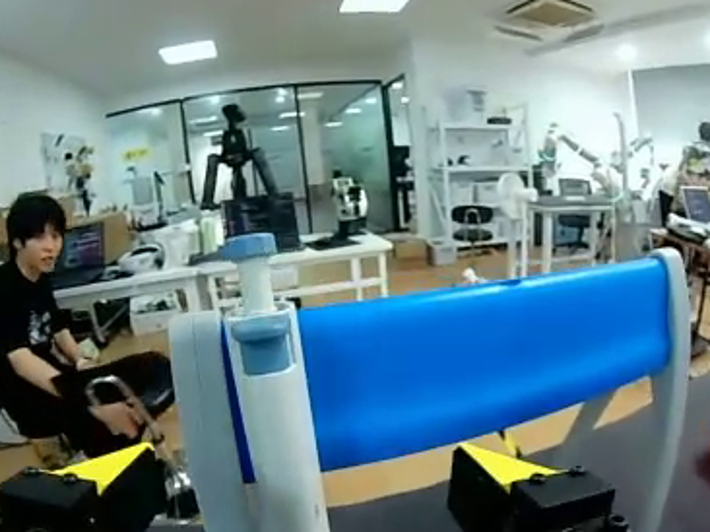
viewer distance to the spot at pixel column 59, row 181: 3.4 m.
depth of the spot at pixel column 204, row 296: 1.6 m.
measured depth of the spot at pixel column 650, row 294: 0.2 m.
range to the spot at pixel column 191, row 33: 3.4 m.
